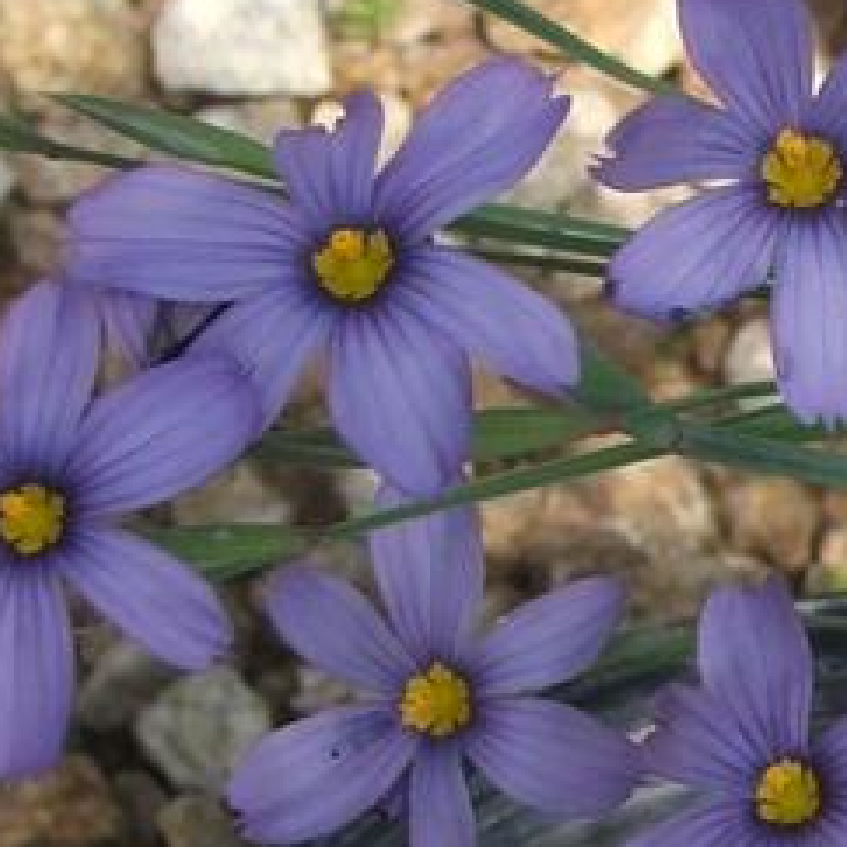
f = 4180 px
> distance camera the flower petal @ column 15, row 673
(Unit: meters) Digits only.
0.208
